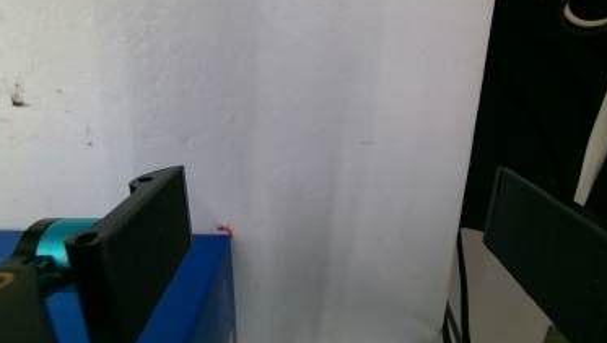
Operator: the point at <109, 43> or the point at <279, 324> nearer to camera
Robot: That would be the point at <109, 43>.
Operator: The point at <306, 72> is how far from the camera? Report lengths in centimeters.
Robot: 19.2 centimetres, roughly.
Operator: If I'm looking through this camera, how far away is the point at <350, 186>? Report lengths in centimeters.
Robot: 21.1 centimetres from the camera.
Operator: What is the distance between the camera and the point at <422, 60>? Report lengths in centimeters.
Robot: I'd estimate 19.0 centimetres.
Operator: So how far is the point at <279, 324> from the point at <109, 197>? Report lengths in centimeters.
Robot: About 13.6 centimetres.
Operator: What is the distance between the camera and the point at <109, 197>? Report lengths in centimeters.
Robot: About 21.3 centimetres from the camera.
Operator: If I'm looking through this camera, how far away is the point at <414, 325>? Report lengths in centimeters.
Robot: 24.1 centimetres, roughly.
